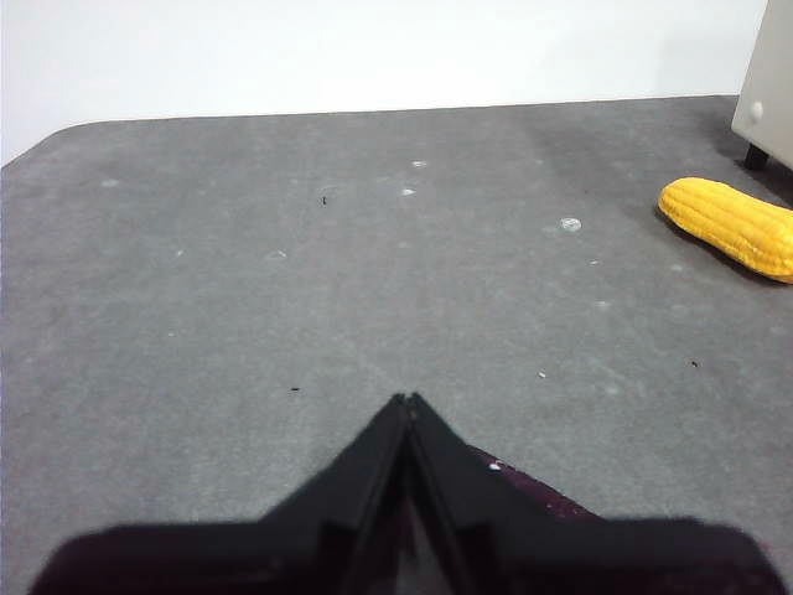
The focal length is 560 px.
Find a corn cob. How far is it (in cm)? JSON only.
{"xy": [731, 226], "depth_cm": 38.2}
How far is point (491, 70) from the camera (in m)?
0.71
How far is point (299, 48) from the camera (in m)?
0.68
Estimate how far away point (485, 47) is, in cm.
69.8
